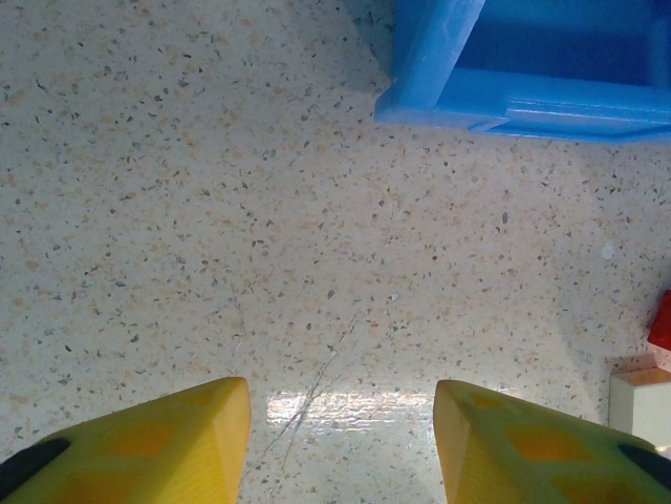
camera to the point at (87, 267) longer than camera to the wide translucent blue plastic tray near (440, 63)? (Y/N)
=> Y.
